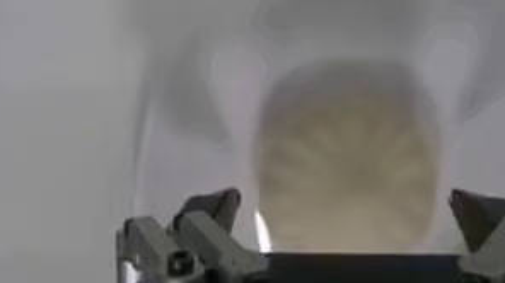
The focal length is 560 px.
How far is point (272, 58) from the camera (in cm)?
25.5
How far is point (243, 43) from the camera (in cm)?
24.9
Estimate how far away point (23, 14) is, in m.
0.26
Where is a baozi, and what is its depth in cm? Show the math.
Location: (347, 152)
Edge pixels: (256, 172), (435, 172)
Size in the image = 435 - 256 = 179 px
True size ≈ 8.4 cm
Depth = focal length · true size / size in the image = 560 · 8.4 / 179 = 26.3 cm
